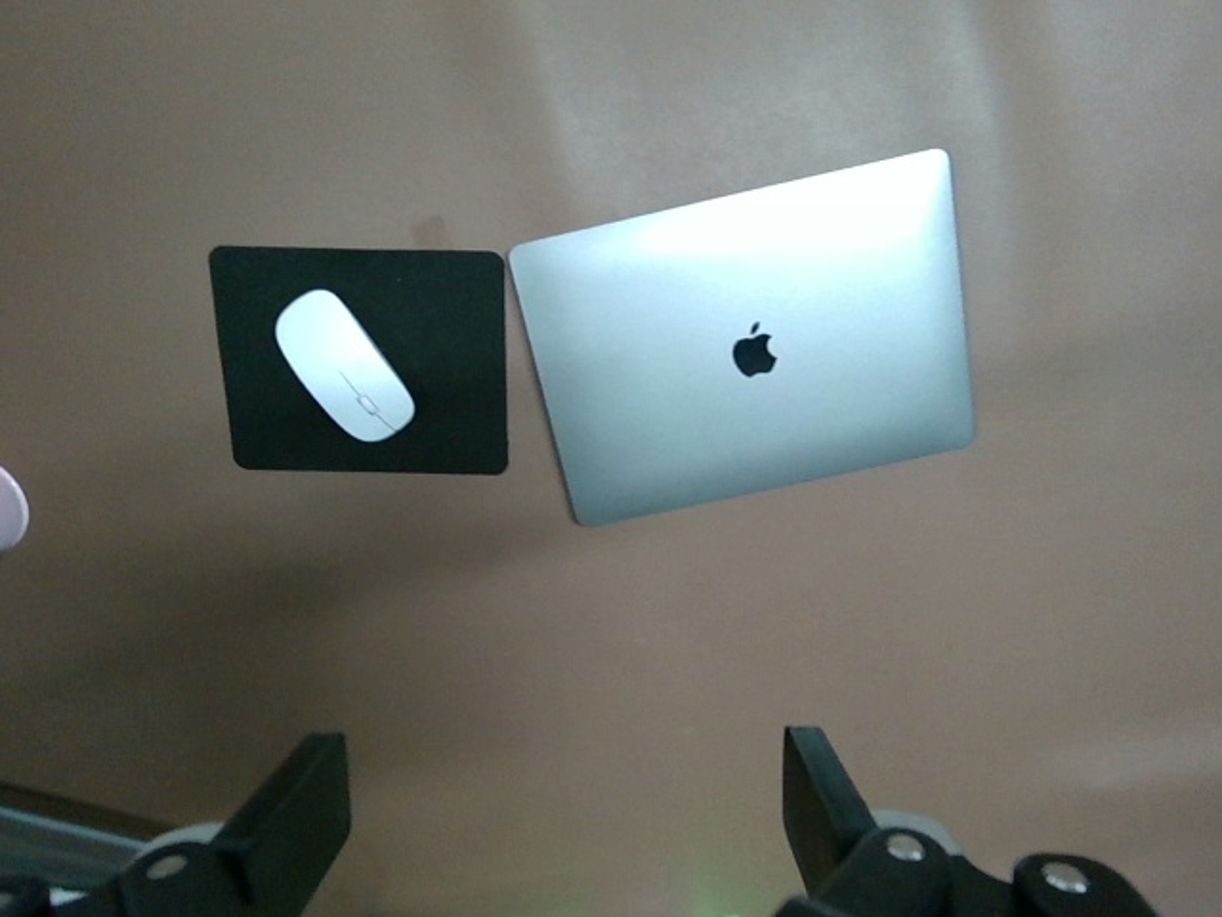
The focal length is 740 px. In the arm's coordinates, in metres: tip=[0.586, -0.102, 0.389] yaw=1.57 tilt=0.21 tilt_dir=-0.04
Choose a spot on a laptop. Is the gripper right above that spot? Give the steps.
Laptop: at (766, 339)
Where the gripper would land: (606, 393)
Gap right in the image ≈ 0.115 m
Gap up in the image ≈ 0.037 m
Image right, in the arm's axes = (cos(yaw), sin(yaw)) = (cos(1.57), sin(1.57)) = (0.001, 1.000)
Image up, in the arm's axes = (-sin(yaw), cos(yaw)) = (-1.000, 0.001)
Move = gap right × image right + gap up × image up = 0.115 × (0.001, 1.000) + 0.037 × (-1.000, 0.001) = (-0.037, 0.115) m
Goal = tip + move = (0.586, -0.102) + (-0.037, 0.115) = (0.549, 0.013) m
Length of the move = √((-0.037)² + 0.115²) = 0.121 m
Lined up (within 0.02 m)? 0.121 ≥ 0.02, so no
